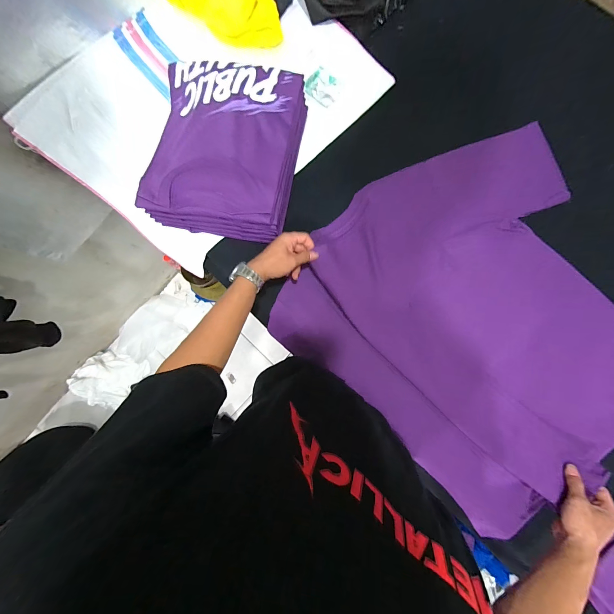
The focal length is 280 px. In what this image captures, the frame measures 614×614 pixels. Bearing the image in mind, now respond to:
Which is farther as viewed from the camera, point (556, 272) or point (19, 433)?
point (19, 433)

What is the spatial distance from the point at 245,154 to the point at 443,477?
79.1 cm

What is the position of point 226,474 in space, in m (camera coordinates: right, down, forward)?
(-0.111, 0.231, 0.380)

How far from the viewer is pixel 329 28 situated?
63.3 cm

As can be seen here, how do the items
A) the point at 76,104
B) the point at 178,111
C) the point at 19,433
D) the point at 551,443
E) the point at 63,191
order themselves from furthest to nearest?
1. the point at 19,433
2. the point at 63,191
3. the point at 76,104
4. the point at 178,111
5. the point at 551,443

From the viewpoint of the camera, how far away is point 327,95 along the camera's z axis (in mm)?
650

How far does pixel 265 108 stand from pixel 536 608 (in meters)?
0.921

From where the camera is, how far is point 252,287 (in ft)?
1.603

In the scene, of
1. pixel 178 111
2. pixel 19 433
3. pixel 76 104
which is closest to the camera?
pixel 178 111

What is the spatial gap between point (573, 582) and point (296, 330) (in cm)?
58.3

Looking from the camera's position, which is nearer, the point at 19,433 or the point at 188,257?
the point at 188,257

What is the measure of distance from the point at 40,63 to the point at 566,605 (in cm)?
134.1

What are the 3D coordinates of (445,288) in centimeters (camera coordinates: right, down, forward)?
(29.8, -4.1, 59.4)

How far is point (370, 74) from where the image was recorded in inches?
24.76

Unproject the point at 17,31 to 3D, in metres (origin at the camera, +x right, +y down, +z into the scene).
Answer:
(-0.577, -0.550, 0.550)

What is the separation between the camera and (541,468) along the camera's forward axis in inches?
20.55

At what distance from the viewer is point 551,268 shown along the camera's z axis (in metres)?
0.564

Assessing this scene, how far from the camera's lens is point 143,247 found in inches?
46.78

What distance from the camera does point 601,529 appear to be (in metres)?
0.435

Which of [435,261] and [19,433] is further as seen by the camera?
[19,433]

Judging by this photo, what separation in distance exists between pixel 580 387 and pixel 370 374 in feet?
1.324

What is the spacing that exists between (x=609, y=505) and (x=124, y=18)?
1.382 metres

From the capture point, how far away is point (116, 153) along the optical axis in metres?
0.737
